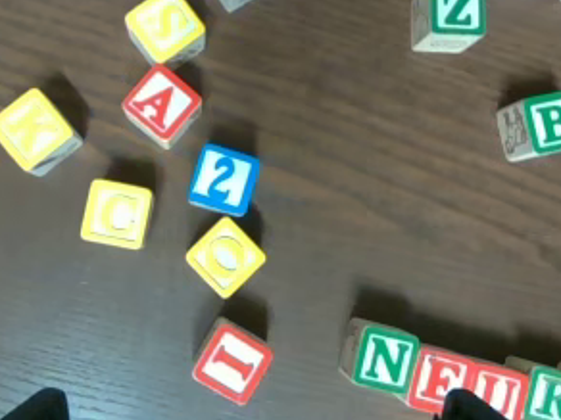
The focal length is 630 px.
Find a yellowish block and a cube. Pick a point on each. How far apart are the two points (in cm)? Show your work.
Yellowish block: pixel (164, 25), depth ≈ 31.0 cm
Cube: pixel (450, 2), depth ≈ 32.4 cm
Gap in the image plane ≈ 14.8 cm
Depth gap = 32.4 - 31.0 = 1.4 cm
Distance = √(gap in the image plane² + depth gap²) = √(14.8² + 1.4²) = 14.9 cm
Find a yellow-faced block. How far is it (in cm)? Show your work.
Pixel: (225, 256)
Edge pixels: (205, 237), (247, 279)
Span in the image = √((247 - 205)² + (279 - 237)²) = 59 px
Physical span ≈ 2.9 cm
Distance = focal length × physical span / span in the image = 630 × 2.9 / 59 = 31.0 cm
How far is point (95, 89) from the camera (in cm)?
33.5
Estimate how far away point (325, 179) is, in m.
0.343
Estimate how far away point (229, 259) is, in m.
0.307
